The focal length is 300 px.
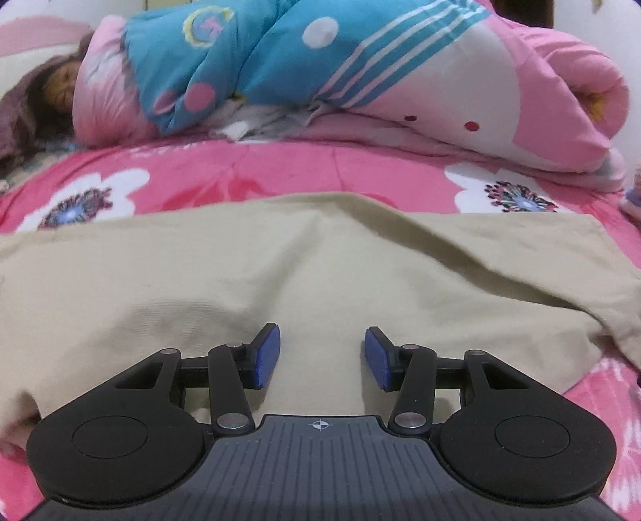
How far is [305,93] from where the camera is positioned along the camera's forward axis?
407mm

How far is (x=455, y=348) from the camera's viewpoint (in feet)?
0.48

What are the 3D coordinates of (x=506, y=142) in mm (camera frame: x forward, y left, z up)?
(358, -275, 179)

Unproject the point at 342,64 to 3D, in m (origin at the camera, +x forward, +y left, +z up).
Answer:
(0.354, -0.029, 0.279)

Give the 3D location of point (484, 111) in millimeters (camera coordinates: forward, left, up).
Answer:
(333, -225, 210)

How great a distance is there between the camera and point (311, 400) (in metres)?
0.13

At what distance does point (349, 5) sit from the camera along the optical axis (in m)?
0.34

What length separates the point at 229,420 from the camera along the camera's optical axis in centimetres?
6.3

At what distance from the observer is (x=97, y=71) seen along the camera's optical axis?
0.43 metres

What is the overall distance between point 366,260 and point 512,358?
0.12 metres

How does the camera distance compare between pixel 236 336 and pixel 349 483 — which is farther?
pixel 236 336

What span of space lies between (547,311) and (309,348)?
160mm

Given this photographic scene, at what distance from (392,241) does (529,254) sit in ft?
0.40

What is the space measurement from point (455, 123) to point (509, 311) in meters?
0.31

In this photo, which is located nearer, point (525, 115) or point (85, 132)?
point (525, 115)

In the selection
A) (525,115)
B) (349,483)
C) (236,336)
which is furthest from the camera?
(525,115)

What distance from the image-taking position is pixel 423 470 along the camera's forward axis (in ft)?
0.15

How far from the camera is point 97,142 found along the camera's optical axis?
0.47 metres

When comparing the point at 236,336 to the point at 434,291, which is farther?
the point at 434,291

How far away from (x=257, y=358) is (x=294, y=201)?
15.1cm

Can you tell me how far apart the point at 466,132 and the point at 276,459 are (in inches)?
17.64

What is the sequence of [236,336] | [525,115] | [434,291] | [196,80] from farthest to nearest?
[196,80] → [525,115] → [434,291] → [236,336]

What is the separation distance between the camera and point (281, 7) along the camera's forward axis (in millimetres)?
397
